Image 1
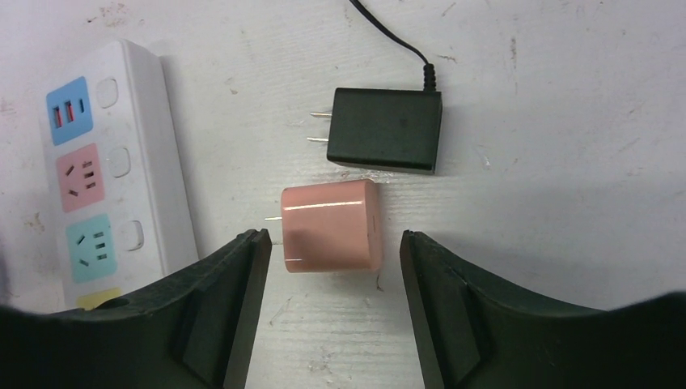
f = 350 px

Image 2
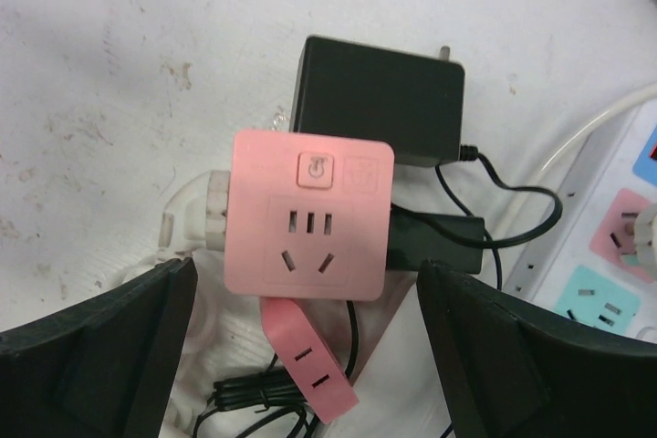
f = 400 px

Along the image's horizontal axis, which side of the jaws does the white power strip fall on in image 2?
right
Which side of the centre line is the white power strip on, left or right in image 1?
left
